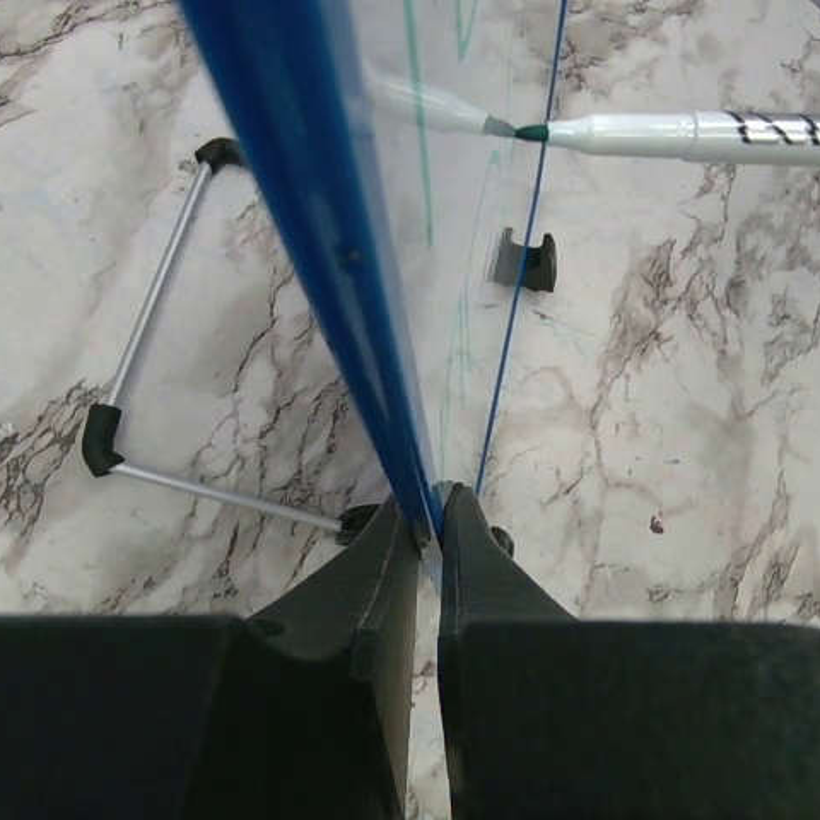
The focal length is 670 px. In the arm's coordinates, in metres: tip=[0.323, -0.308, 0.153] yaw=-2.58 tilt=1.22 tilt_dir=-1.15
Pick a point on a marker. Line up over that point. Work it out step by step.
Marker: at (749, 137)
Going straight down, the gripper lands at: (325, 563)
Offset right in the image: about 0.045 m
Offset up in the image: about 0.066 m
Image right, in the arm's axes = (cos(yaw), sin(yaw)) = (cos(-2.58), sin(-2.58)) = (-0.846, -0.533)
Image up, in the arm's axes = (-sin(yaw), cos(yaw)) = (0.533, -0.846)
Move = offset right * image right + offset up * image up = 0.045 * (-0.846, -0.533) + 0.066 * (0.533, -0.846) = (-0.003, -0.080) m
Goal = tip + move = (0.323, -0.308) + (-0.003, -0.080) = (0.320, -0.388) m
Length of the move = sqrt((-0.003)^2 + (-0.080)^2) = 0.080 m
Lined up before moving (within 0.02 m)? 0.080 >= 0.02, so no
